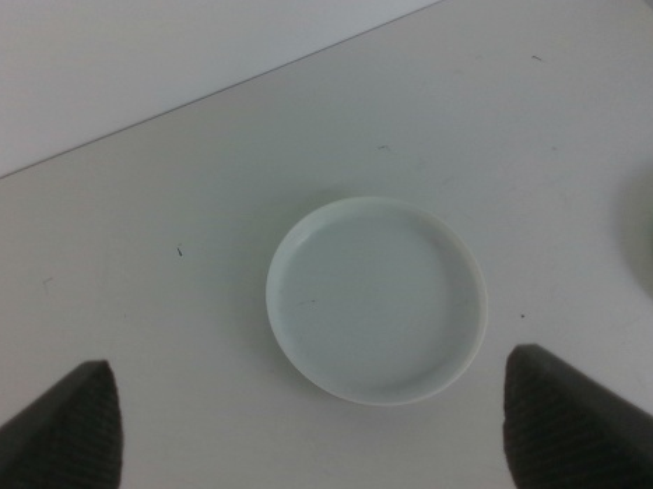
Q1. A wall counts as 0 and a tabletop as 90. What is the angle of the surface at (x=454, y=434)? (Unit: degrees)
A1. 90°

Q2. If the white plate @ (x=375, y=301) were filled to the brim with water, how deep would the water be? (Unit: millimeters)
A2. 15 millimeters

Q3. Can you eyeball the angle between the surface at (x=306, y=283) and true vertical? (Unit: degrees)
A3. 89°

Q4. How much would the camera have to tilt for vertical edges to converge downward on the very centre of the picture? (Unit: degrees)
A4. 30°

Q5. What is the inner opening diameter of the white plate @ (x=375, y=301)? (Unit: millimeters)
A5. 185 millimeters

